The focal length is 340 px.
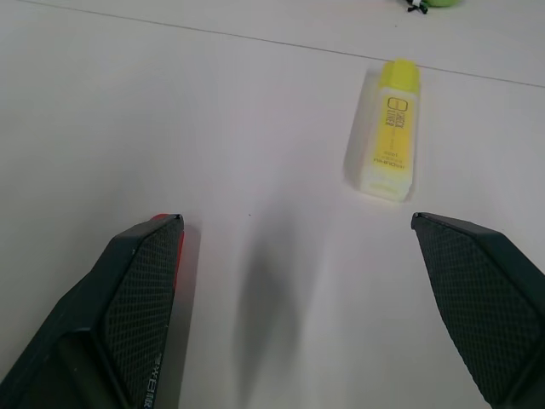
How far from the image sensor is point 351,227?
165 millimetres

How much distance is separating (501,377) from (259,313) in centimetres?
8.8

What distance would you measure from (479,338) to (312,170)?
12.9 centimetres

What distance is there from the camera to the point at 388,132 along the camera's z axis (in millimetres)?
189

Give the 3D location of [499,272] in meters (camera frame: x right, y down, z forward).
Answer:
(0.045, 0.013, 0.065)

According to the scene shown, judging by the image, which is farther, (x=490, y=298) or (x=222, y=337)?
(x=222, y=337)

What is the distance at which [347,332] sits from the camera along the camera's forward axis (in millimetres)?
132

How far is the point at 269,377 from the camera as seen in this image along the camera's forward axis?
12.2 cm

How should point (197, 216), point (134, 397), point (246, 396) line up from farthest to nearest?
point (197, 216)
point (246, 396)
point (134, 397)

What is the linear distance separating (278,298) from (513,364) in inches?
3.57

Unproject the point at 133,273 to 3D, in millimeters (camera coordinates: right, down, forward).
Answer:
(-27, 14, 66)

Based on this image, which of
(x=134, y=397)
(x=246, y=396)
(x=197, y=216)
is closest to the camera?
(x=134, y=397)

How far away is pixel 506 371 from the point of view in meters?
0.06

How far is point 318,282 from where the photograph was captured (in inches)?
5.75

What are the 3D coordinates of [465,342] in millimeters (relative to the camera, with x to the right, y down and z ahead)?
(44, 31, 75)

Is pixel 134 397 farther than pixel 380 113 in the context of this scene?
No

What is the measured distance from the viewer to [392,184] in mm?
171

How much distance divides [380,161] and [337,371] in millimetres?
105

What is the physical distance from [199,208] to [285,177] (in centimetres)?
5.0

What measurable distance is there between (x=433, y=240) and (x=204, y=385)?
9.2 cm

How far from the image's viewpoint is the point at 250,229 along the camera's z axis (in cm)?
16.2

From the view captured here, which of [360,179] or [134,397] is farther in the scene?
[360,179]

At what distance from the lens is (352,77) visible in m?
0.25
